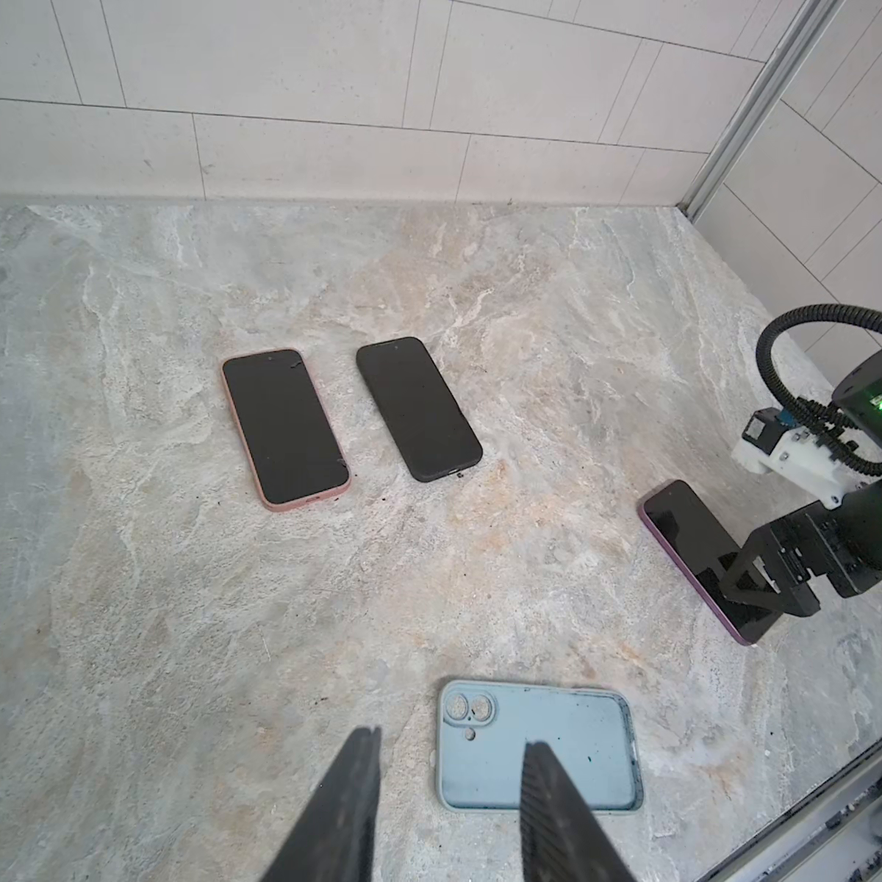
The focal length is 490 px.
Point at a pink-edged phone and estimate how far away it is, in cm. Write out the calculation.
Location: (283, 427)
Opposite edges: (242, 440), (325, 413)
Span in pixels = √((325 − 242)² + (440 − 413)²) = 87 px
Real span ≈ 7.0 cm
Depth = focal length × real span / span in pixels = 490 × 7.0 / 87 = 39.4 cm
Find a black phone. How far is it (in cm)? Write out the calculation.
Location: (420, 411)
Opposite edges: (383, 342), (452, 472)
Span in pixels = √((452 − 383)² + (472 − 342)²) = 147 px
Real span ≈ 14.8 cm
Depth = focal length × real span / span in pixels = 490 × 14.8 / 147 = 49.3 cm
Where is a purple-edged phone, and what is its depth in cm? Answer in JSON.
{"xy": [694, 537], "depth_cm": 47.2}
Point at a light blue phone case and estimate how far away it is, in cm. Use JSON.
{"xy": [582, 721], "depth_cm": 36.4}
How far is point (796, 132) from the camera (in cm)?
72.9
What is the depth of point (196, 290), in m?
0.485
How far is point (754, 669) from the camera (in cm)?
42.5
